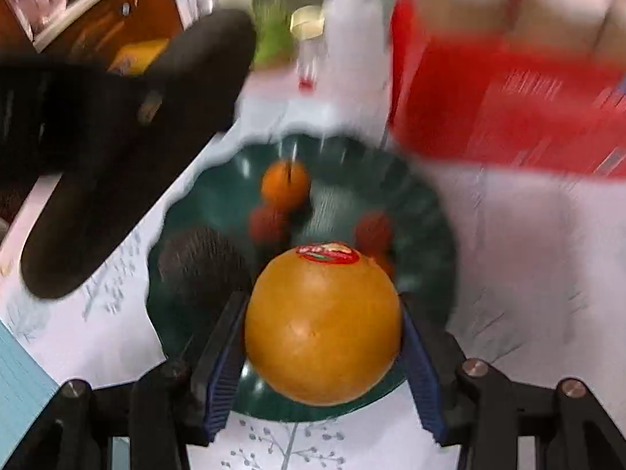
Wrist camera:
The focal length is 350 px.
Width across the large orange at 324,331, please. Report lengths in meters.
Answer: My estimate is 0.049 meters.
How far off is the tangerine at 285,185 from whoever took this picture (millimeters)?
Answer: Its depth is about 267 millimeters.
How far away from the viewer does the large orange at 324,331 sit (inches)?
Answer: That's 3.6 inches.
